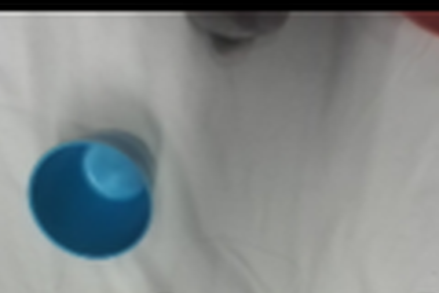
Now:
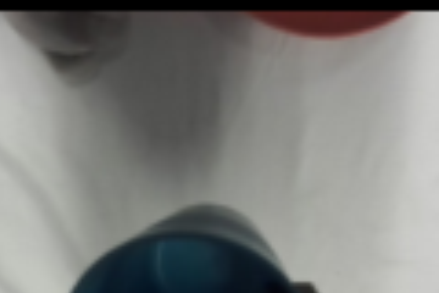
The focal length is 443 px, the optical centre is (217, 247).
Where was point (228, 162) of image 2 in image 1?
[348, 154]
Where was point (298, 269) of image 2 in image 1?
[394, 264]
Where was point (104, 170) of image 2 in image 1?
[235, 146]
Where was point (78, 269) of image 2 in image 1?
[194, 232]
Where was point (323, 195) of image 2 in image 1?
[433, 198]
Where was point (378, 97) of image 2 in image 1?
out of view
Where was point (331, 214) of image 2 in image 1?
[437, 217]
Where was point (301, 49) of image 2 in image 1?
out of view
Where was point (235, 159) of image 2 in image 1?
[356, 152]
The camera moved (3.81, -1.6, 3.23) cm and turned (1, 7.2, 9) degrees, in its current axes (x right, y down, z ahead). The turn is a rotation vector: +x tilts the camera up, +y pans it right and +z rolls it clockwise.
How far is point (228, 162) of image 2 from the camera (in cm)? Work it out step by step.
Match in image 1: (348, 154)
Lens distortion: small
Corrected for the turn = (348, 154) rotated by (-1, -7.2, -9) degrees = (274, 150)
Shift in x = 274 - 228 = 46 px
Pixels from centre = 274 - 217 = 57 px
Depth = (focal length * move right - pixels from centre * move ahead) / shift = (443 * 3.81 - 57 * 3.23) / 46 = (1687.83 - 184.11) / 46 = 1503.72 / 46 = 32.7 cm
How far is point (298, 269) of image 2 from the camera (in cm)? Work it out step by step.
Match in image 1: (394, 264)
Lens distortion: small
Corrected for the turn = (394, 264) rotated by (-1, -7.2, -9) degrees = (334, 248)
Shift in x = 334 - 298 = 36 px
Pixels from centre = 334 - 217 = 117 px
Depth = (focal length * move right - pixels from centre * move ahead) / shift = (443 * 3.81 - 117 * 3.23) / 36 = (1687.83 - 377.91) / 36 = 1309.92 / 36 = 36.4 cm
